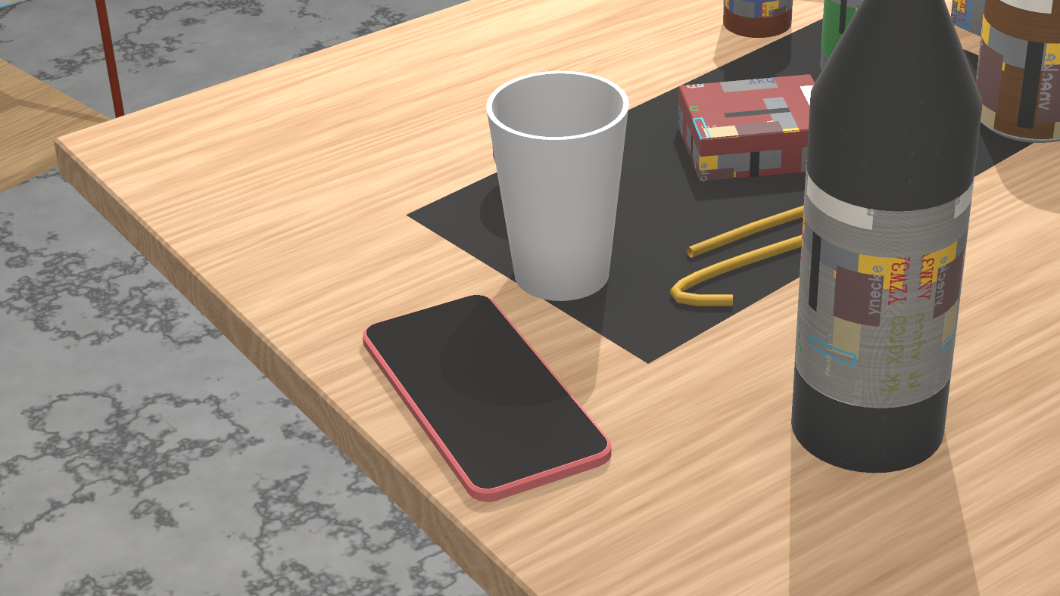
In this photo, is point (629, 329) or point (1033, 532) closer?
point (1033, 532)

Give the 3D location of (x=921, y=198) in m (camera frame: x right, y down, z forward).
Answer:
(0.173, -0.044, 0.846)

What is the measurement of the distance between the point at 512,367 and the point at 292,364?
0.120 meters

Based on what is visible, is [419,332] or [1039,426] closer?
[1039,426]

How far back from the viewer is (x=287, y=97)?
1.268 meters

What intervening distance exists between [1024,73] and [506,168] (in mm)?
349

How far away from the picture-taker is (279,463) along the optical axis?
76.56 inches

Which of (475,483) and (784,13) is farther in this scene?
(784,13)

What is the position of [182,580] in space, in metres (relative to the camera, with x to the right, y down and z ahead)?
(-0.327, 0.266, 1.805)

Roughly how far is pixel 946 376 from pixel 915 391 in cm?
2.3

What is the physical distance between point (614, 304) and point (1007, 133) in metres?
0.301

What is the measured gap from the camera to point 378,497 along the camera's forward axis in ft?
6.221

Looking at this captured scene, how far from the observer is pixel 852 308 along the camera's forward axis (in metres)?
0.884

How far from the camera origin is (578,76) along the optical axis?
1050mm

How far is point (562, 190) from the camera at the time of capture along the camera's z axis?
39.89 inches

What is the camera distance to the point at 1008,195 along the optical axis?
3.740 feet

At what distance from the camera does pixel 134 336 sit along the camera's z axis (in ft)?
7.007
